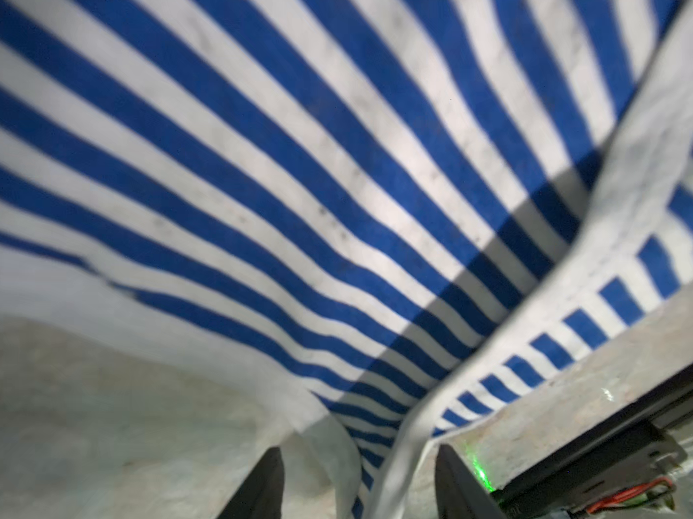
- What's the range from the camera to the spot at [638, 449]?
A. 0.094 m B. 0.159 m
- B
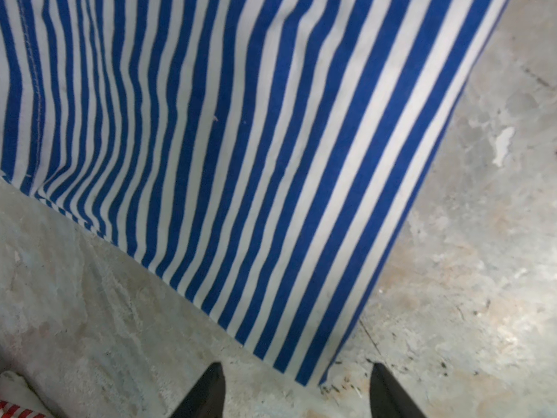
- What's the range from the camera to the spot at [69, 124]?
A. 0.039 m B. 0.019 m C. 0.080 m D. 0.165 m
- D
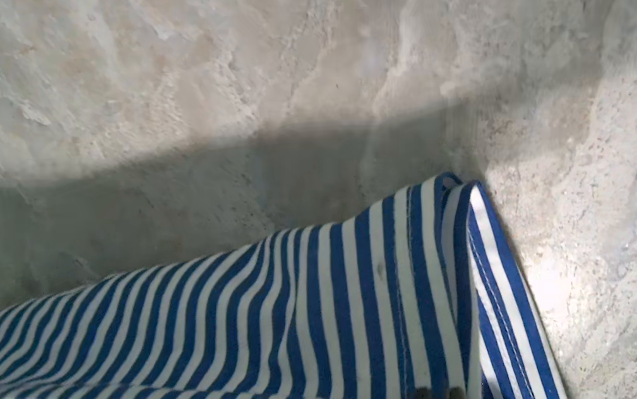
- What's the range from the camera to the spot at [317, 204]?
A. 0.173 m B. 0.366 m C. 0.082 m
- A
